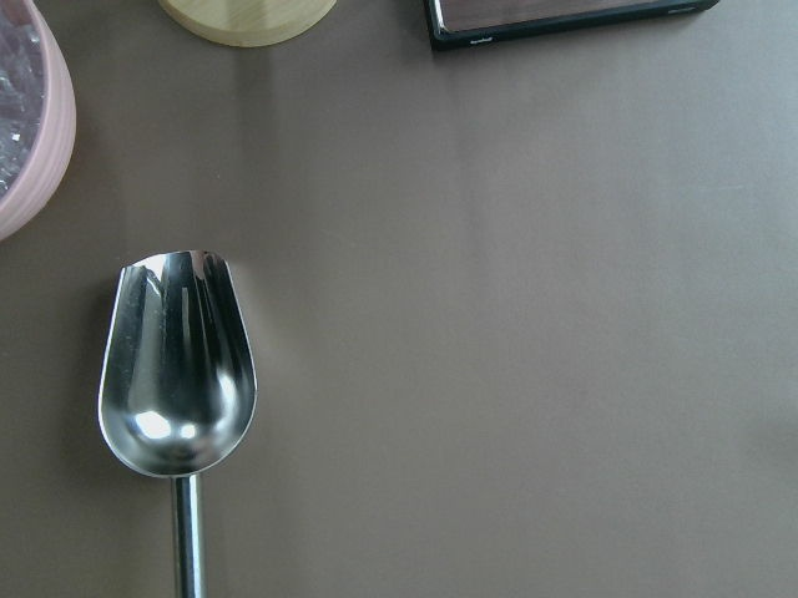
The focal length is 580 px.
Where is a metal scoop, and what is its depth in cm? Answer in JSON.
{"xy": [176, 408], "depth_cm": 37.0}
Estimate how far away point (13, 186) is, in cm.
30.0
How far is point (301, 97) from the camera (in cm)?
40.3
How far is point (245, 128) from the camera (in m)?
0.400
